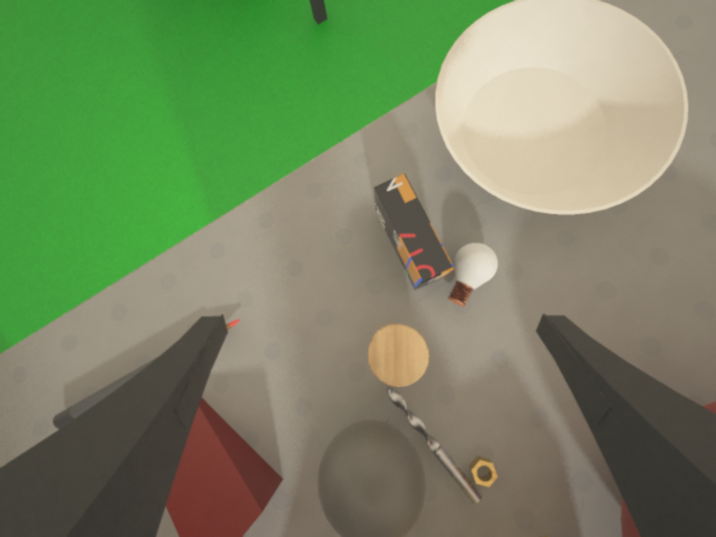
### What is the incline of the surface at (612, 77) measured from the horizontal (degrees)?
53

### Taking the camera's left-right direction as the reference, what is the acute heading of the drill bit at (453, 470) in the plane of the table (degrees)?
50

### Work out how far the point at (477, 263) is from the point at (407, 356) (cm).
7

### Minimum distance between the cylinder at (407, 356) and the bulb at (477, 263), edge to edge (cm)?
3

